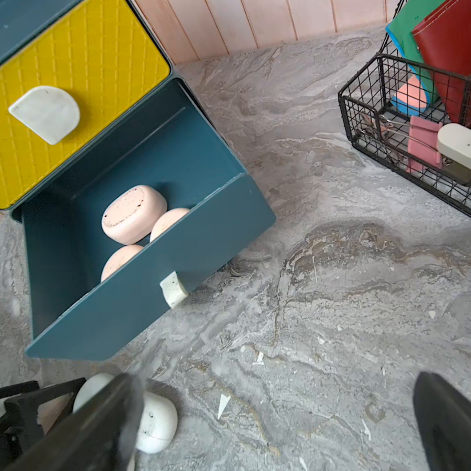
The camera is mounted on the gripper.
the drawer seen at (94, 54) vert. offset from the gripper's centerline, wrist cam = up by 9.1 cm
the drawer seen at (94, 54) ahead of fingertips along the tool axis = 18.4 cm
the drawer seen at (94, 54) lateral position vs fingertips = left by 13.9 cm
